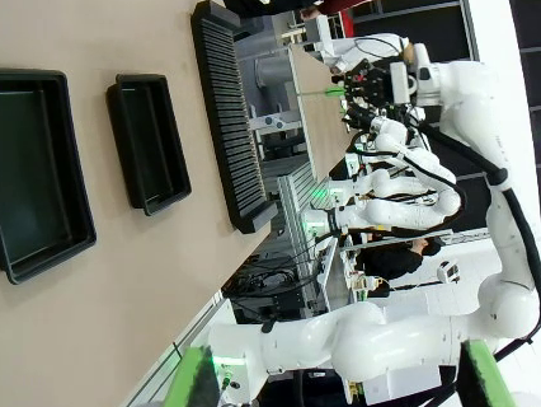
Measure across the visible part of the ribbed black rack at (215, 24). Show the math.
Physical size ≈ 49.0 cm
Opposite edges: (210, 3), (255, 230)
Size in pixels = sqrt((255 - 210)^2 + (230 - 3)^2) = 231 px
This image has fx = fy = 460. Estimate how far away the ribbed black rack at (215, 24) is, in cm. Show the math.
Depth = focal length * physical size / size in pixels = 460 * 49.0 / 231 = 97.6 cm
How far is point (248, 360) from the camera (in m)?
0.978
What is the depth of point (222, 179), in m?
0.930
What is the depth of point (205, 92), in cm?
88.9
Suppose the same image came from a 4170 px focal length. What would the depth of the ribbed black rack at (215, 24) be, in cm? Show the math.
Depth = focal length * physical size / size in pixels = 4170 * 49.0 / 231 = 884.5 cm
